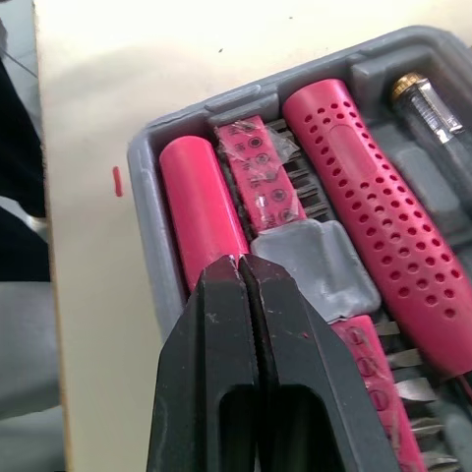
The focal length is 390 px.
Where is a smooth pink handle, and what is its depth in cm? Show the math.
Position in the image: (202, 210)
Edges: (171, 218), (231, 202)
Size in pixels = sqrt((231 - 171)^2 + (218 - 202)^2) = 62 px
Real size: about 1.9 cm
Depth = focal length * real size / size in pixels = 390 * 1.9 / 62 = 12.0 cm
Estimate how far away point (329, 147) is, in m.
0.119
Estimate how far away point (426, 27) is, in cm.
12.4
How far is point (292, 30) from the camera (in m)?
0.161
